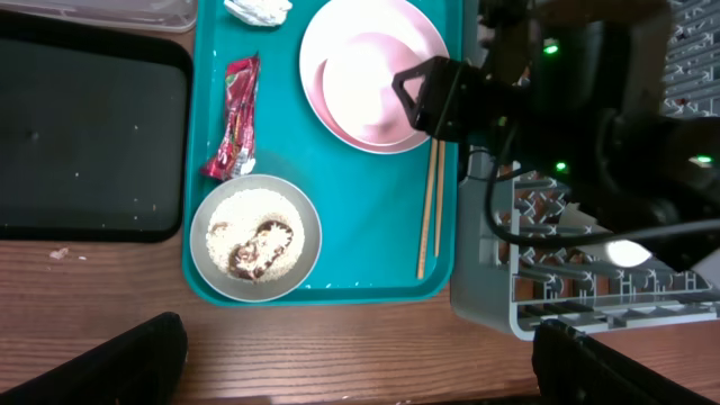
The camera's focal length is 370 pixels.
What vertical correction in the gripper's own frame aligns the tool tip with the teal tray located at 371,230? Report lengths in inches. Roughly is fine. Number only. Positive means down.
6
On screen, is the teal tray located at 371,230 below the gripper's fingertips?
no
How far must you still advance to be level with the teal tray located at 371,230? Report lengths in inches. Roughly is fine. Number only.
12
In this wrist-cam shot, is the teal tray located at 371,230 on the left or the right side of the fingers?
right
